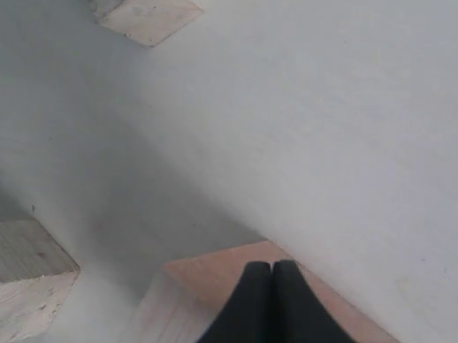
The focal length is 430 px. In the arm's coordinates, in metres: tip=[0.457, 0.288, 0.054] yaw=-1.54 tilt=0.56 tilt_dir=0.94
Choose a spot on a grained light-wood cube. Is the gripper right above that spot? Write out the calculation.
Grained light-wood cube: at (31, 274)
Going straight down, the gripper lands at: (347, 247)
Gap right in the image ≈ -0.162 m
Gap up in the image ≈ -0.025 m
Image right, in the arm's axes = (cos(yaw), sin(yaw)) = (cos(-1.54), sin(-1.54)) = (0.031, -1.000)
Image up, in the arm's axes = (-sin(yaw), cos(yaw)) = (1.000, 0.031)
Move = gap right × image right + gap up × image up = -0.162 × (0.031, -1.000) + (-0.025) × (1.000, 0.031) = (-0.030, 0.161) m
Goal = tip + move = (0.457, 0.288) + (-0.030, 0.161) = (0.427, 0.449) m
Distance to move = √((-0.030)² + 0.161²) = 0.164 m
Lined up (within 0.02 m)? 0.164 ≥ 0.02, so no
